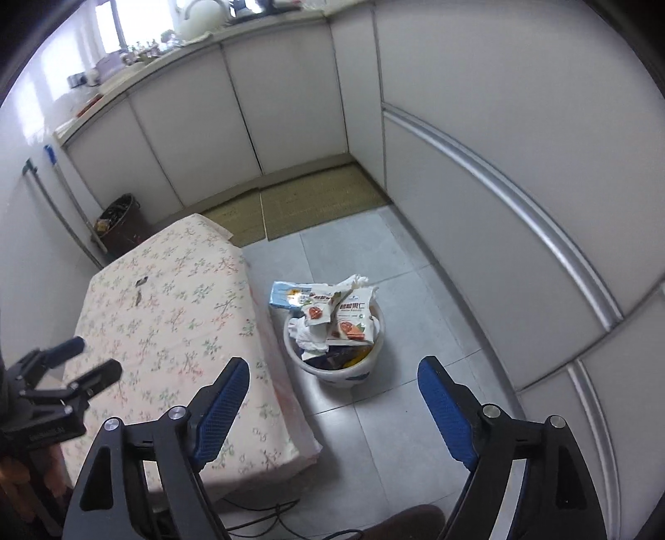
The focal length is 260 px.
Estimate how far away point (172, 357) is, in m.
0.38
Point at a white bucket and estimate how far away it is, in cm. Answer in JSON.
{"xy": [347, 377], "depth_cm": 45.3}
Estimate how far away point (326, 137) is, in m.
0.96
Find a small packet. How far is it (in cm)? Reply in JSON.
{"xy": [352, 327], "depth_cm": 39.6}
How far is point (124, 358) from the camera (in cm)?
38.8
